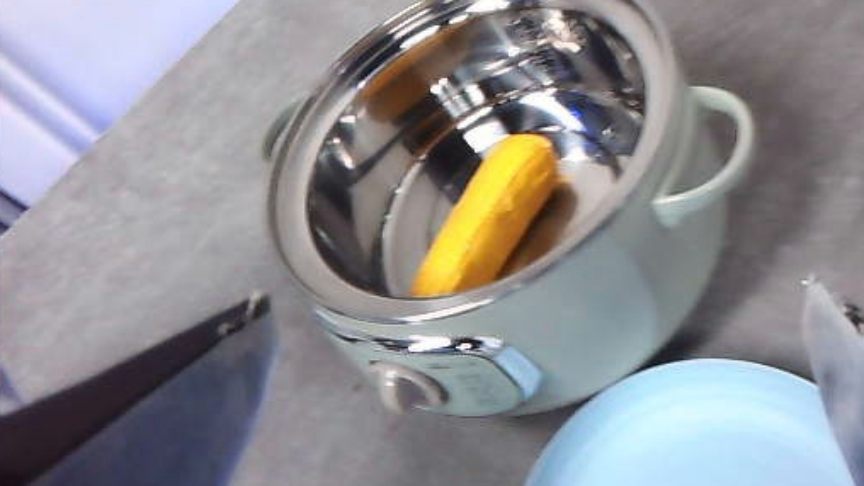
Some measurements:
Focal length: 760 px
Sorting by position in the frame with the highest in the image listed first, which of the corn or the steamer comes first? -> The corn
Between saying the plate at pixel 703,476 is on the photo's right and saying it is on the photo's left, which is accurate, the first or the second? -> The first
